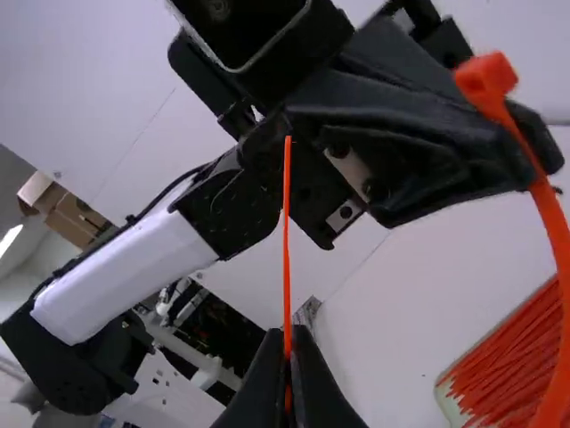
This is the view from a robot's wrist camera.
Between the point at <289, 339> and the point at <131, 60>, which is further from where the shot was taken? The point at <131, 60>
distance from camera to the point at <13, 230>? 4.584 m
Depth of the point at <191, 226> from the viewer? 0.242 m
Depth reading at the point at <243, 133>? 0.220 m
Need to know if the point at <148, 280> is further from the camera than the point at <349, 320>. No
